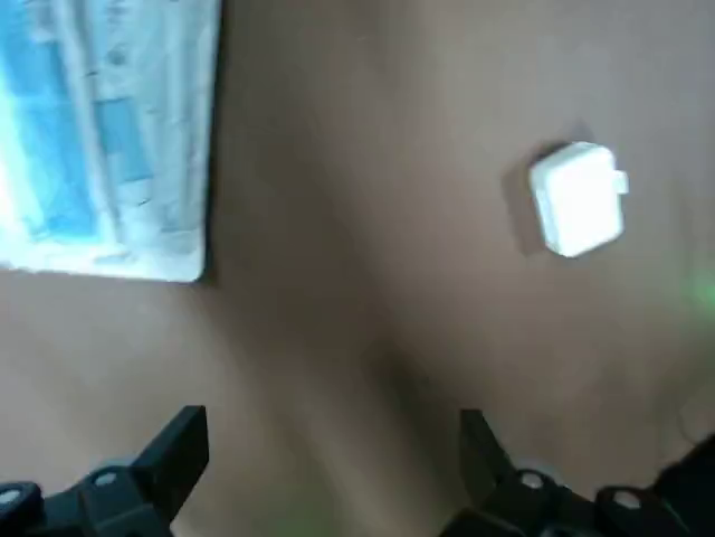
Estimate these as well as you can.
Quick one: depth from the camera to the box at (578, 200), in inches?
17.3 inches, roughly.

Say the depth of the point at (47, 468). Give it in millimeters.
Looks like 383 millimeters.

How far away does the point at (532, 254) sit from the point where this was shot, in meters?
It's about 0.496 meters away.

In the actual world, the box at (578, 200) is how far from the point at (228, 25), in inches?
Estimated: 14.1 inches.

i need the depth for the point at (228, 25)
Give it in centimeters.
31.6 centimeters or so.

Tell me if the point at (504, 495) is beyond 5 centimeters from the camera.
yes

